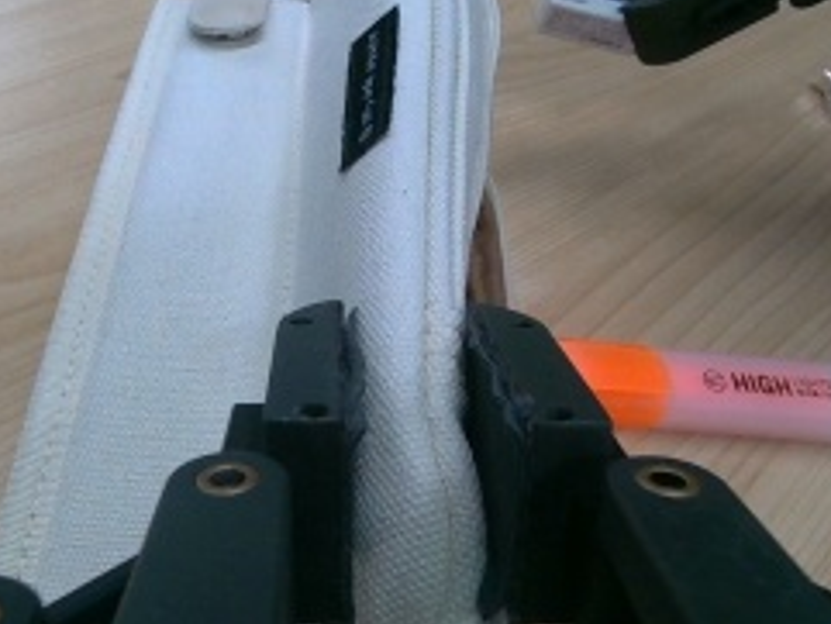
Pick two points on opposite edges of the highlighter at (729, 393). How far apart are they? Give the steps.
True size ~ 2.3 cm
Opposite edges: (727, 431), (733, 355)
Apparent size = sqrt((733 - 727)**2 + (431 - 355)**2) = 76 px
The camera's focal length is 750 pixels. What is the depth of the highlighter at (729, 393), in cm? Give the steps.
Distance from the camera = focal length * true size / apparent size = 750 * 2.3 / 76 = 22.7 cm
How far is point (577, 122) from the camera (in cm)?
28.9
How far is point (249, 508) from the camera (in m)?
0.07
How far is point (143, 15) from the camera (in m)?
0.27
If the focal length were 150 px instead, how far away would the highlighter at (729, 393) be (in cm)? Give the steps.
Distance from the camera = focal length * true size / apparent size = 150 * 2.3 / 76 = 4.5 cm
